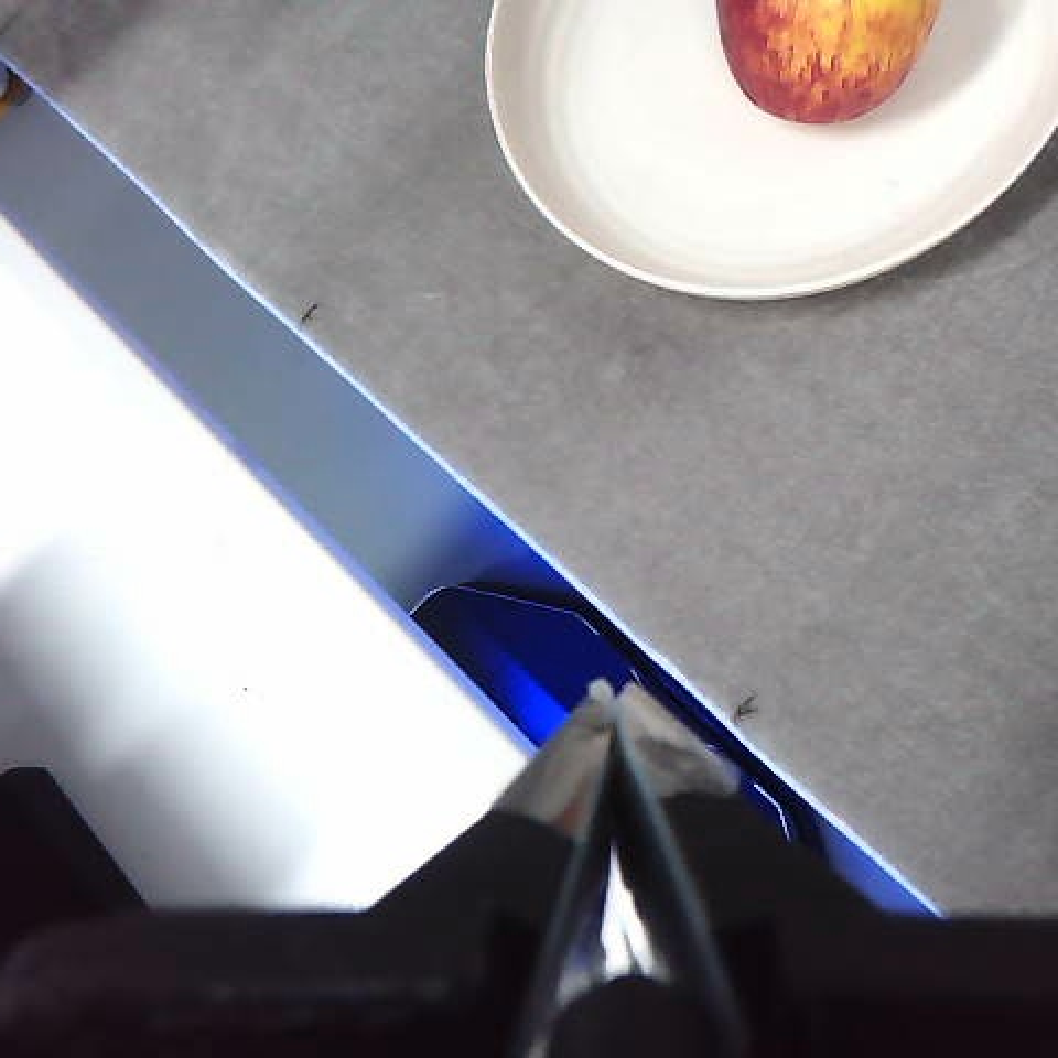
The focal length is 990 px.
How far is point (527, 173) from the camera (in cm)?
34.4
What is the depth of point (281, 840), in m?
0.343
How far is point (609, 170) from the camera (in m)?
0.355
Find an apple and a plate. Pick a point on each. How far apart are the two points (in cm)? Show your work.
Apple: pixel (812, 60), depth ≈ 29.9 cm
Plate: pixel (631, 133), depth ≈ 36.0 cm
Offset in the image plane ≈ 5.3 cm
Depth offset = 36.0 − 29.9 = 6.1 cm
Straight-line distance = √(offset in the image plane² + depth offset²) = √(5.3² + 6.1²) = 8.1 cm
